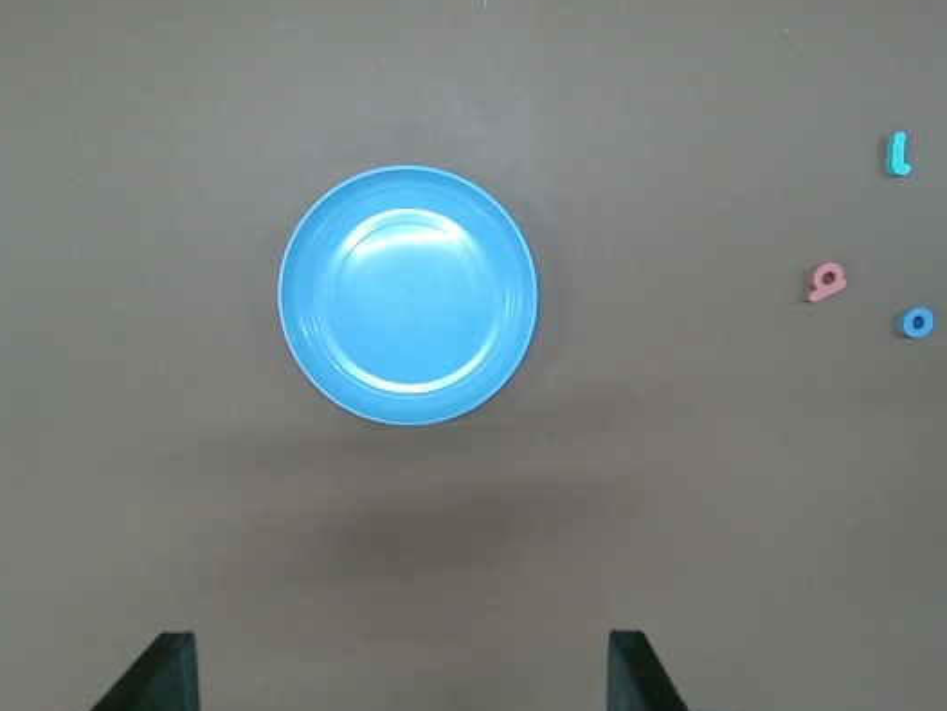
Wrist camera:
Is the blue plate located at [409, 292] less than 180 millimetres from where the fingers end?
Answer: no
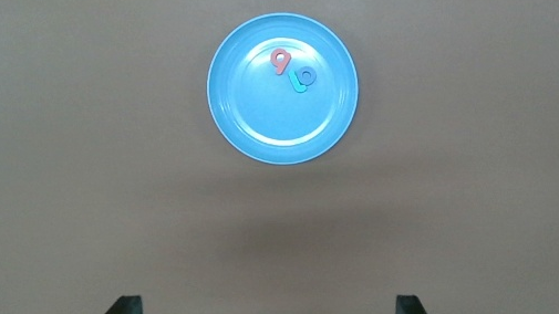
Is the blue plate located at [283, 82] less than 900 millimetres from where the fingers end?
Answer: yes
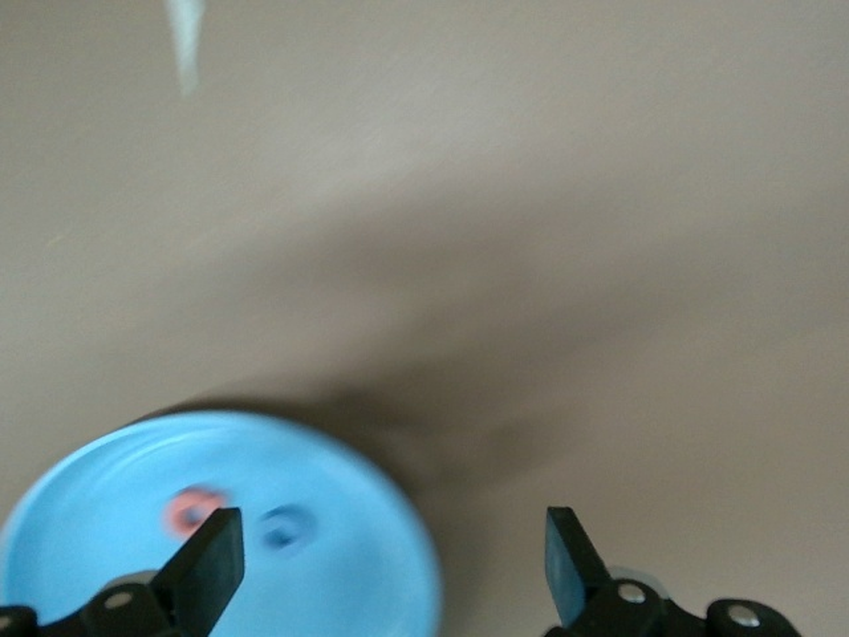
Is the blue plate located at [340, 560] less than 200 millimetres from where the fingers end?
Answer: yes
